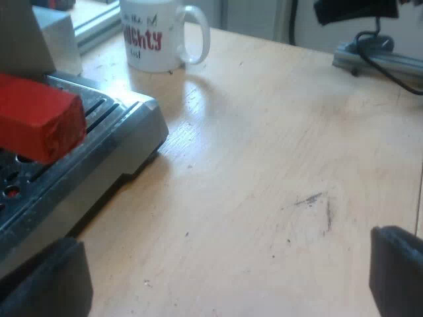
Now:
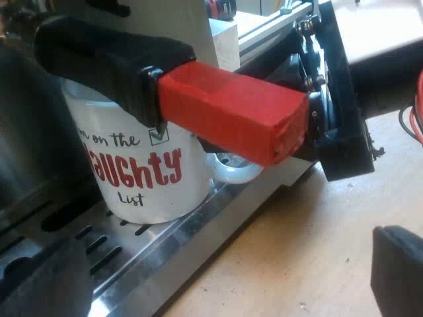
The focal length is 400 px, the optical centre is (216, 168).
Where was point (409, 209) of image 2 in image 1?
[238, 182]
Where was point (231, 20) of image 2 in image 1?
[69, 8]
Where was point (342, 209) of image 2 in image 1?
[183, 190]
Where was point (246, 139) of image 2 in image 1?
[21, 139]
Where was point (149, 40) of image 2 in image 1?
out of view
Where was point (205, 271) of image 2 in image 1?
hidden
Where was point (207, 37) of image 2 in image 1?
[34, 29]
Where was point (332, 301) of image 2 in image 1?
[173, 273]
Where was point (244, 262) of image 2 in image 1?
[90, 252]
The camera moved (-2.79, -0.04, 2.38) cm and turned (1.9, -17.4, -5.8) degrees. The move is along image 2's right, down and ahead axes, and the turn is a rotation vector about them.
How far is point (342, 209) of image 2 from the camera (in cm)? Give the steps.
Match in image 1: (183, 190)
Lens distortion: small
Corrected for the turn = (183, 190) rotated by (-1.9, 17.4, 5.8) degrees = (303, 207)
Disparity in x = 303 - 342 = -39 px
Pixels from centre = 303 - 216 = 87 px
Depth = (focal length * move right - pixels from centre * move ahead) / disparity = (400 * (-2.79) - 87 * 2.38) / (-39) = (-1116 - 207.06) / (-39) = -1323.06 / (-39) = 33.9 cm
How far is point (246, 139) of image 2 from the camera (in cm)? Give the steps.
Match in image 1: (21, 139)
Lens distortion: small
Corrected for the turn = (21, 139) rotated by (-1.9, 17.4, 5.8) degrees = (158, 142)
Disparity in x = 158 - 246 = -88 px
Pixels from centre = 158 - 216 = -58 px
Depth = (focal length * move right - pixels from centre * move ahead) / disparity = (400 * (-2.79) - (-58) * 2.38) / (-88) = (-1116 - (-138.04)) / (-88) = -977.96 / (-88) = 11.1 cm
